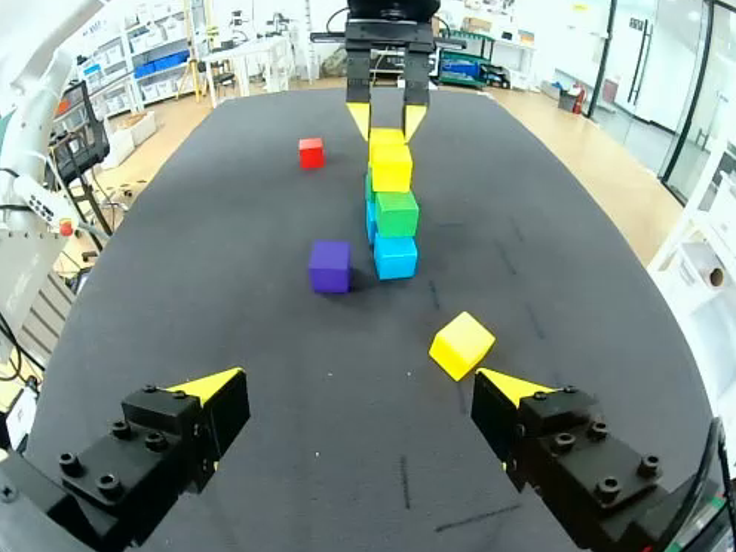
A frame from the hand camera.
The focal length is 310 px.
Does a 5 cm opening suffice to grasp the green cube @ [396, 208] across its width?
Yes
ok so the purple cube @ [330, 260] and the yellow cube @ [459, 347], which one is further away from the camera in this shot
The purple cube
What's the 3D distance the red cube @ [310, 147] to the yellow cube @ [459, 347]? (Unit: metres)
0.307 m
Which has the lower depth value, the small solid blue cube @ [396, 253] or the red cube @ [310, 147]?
The small solid blue cube
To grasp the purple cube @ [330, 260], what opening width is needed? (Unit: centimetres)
3.2 cm
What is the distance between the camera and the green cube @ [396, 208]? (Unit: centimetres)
24.1 cm
